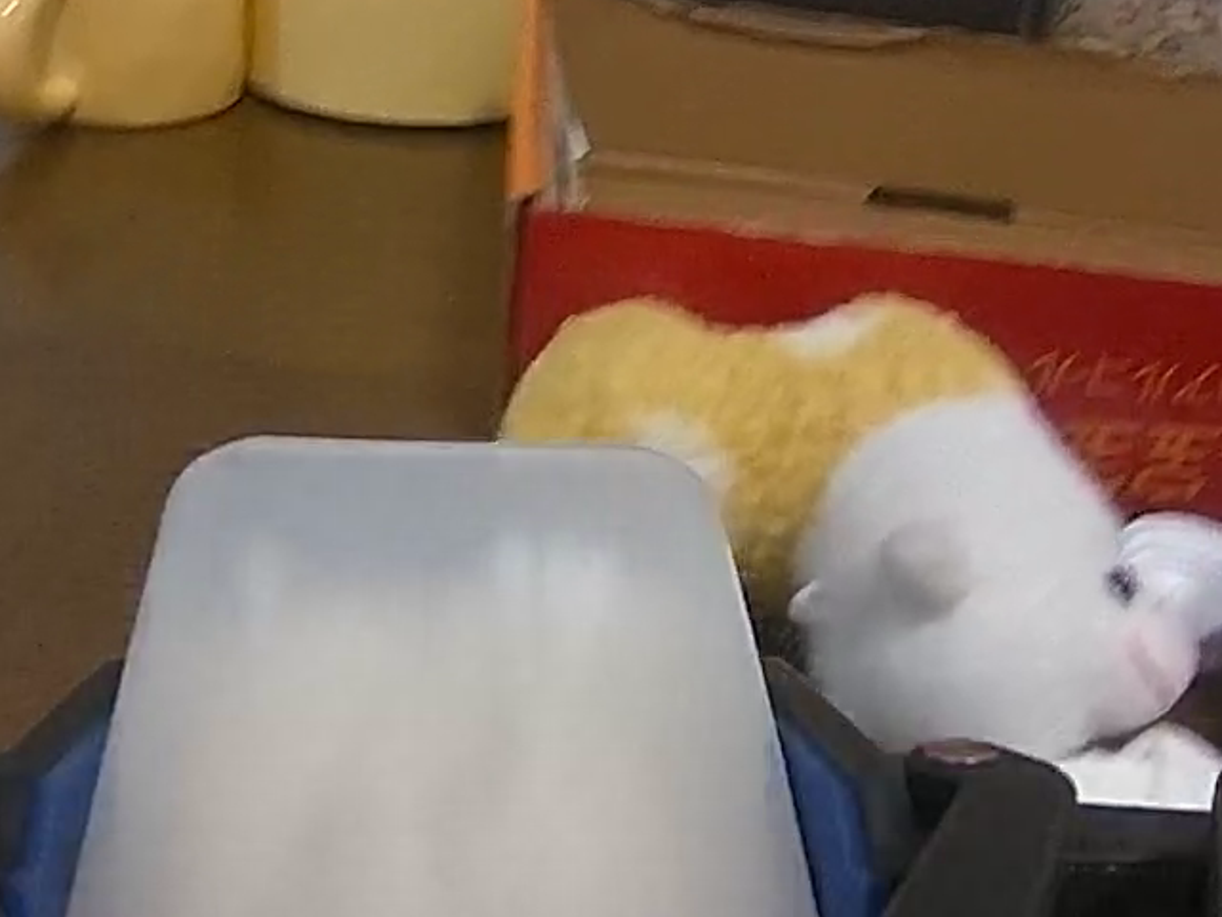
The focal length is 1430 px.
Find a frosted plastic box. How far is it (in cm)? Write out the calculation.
Position in the image: (578, 780)
Endpoints: (102, 779), (785, 781)
Span in pixels = sqrt((785 - 102)^2 + (781 - 779)^2) = 683 px
Real span: about 5.8 cm
Distance from the camera = focal length * real span / span in pixels = 1430 * 5.8 / 683 = 12.1 cm
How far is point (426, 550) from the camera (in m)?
0.14
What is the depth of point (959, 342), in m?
0.27
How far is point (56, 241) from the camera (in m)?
0.44
